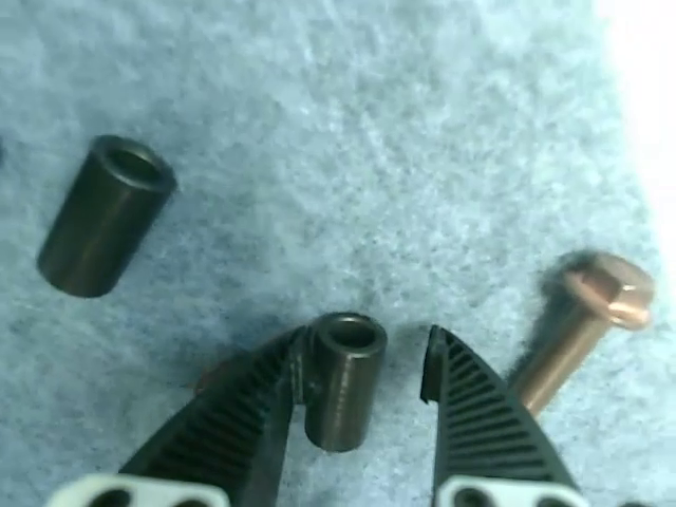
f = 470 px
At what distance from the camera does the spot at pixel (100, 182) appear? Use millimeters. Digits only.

96

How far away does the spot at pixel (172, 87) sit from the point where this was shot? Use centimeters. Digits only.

10

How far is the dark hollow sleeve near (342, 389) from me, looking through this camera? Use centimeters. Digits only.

11

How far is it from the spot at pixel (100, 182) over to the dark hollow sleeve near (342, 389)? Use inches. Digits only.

3

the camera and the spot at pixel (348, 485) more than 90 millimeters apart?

yes

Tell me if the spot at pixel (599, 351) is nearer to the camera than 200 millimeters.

yes

